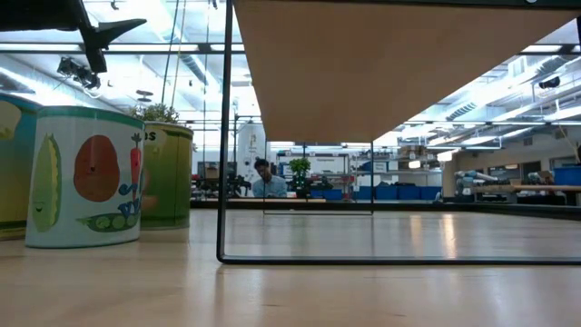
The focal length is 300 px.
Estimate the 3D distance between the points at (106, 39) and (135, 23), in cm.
5.2
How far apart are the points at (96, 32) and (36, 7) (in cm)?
6.9
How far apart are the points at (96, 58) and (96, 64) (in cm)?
1.0
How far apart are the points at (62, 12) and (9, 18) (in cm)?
5.9
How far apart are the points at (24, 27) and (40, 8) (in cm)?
4.2
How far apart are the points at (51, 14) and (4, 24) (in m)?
0.06
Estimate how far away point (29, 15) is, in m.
0.39
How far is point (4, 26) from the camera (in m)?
0.39
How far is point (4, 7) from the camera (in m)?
0.38
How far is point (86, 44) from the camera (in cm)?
45.4
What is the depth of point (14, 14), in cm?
38.3
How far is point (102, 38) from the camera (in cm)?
44.0
